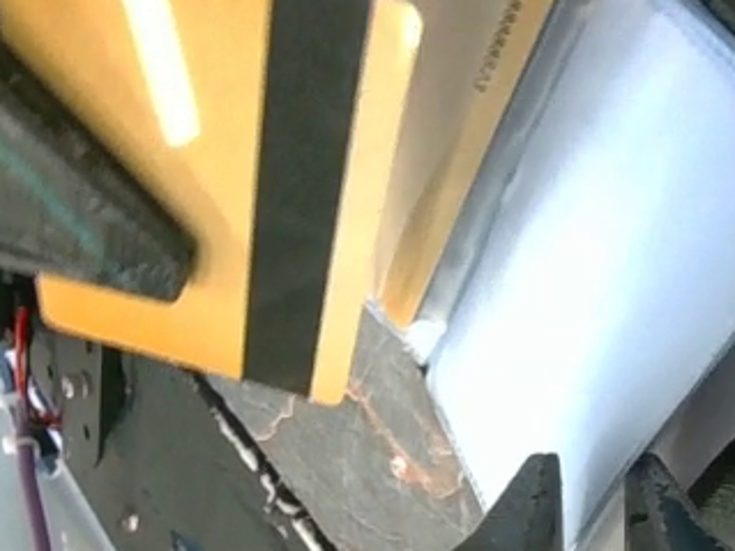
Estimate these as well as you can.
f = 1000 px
Could you estimate how far the point at (289,466) is from the camera?
Answer: ~11.2 inches.
Could you estimate how far the point at (696,342) is from the camera?
Answer: ~5.1 inches.
Could you estimate how far the point at (505,206) is from the camera?
Answer: ~6.7 inches.
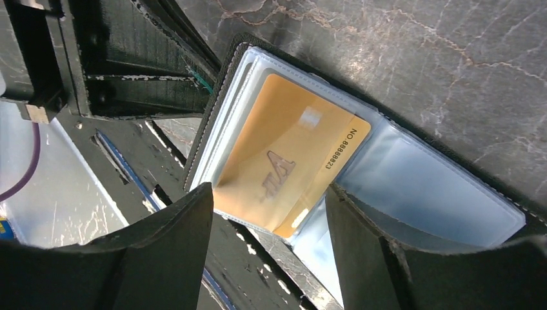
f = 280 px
Could you estimate how far the point at (273,237) is from the camera?
Answer: ~7.4 inches.
Could you estimate how far the point at (348,96) is from the camera?
Answer: ~5.0 inches.
Could you estimate how far the point at (406,208) is from the camera?
Answer: ~5.1 inches.
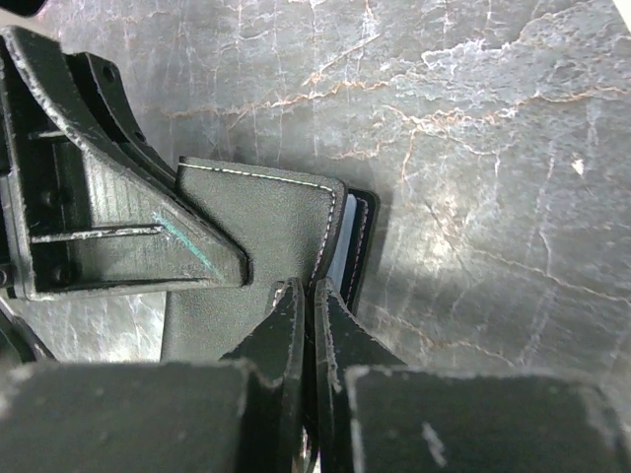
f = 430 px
Could you estimate how far the point at (420,204) is from the camera?
Answer: ~5.7 inches.
Could you estimate how far the point at (291,249) is from the camera?
Answer: ~6.0 inches.
Could you estimate how far the point at (191,244) is from the camera?
Answer: ~6.3 inches.
